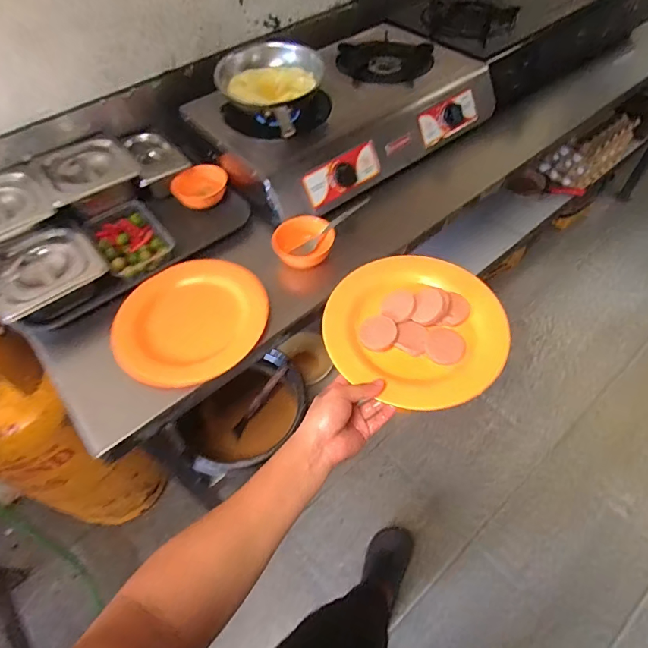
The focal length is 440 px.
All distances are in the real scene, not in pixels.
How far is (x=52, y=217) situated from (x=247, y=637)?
1.104 metres

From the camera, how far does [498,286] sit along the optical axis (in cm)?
171.8

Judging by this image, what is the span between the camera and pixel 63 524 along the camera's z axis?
1.228 meters

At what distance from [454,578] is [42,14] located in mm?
1585

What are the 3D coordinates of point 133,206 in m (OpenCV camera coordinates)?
(-0.369, -0.227, 0.845)

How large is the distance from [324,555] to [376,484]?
10.15 inches

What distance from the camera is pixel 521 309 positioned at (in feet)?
5.476

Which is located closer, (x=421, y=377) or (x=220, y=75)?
(x=421, y=377)

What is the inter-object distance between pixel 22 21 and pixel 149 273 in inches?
19.16

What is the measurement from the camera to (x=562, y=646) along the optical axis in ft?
3.686

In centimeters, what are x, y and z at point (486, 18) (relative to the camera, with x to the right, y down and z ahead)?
(37.8, -71.2, 101.7)

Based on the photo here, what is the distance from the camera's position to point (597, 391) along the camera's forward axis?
149.5cm

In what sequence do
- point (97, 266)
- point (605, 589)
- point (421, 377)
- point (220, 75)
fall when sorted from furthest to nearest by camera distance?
point (605, 589)
point (220, 75)
point (97, 266)
point (421, 377)

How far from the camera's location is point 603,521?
1.261 metres

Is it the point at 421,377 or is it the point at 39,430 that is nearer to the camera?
the point at 421,377

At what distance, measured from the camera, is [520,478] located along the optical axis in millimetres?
1358

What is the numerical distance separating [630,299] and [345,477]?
1.294 metres

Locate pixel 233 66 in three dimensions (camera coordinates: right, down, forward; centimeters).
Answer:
(-17.4, -49.5, 83.8)

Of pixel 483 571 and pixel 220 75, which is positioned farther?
pixel 483 571

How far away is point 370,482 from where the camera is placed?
54.20 inches

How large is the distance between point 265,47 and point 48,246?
548 millimetres

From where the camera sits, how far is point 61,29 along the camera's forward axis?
2.602 ft

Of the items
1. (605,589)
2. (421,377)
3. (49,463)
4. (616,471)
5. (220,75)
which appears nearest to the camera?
(421,377)
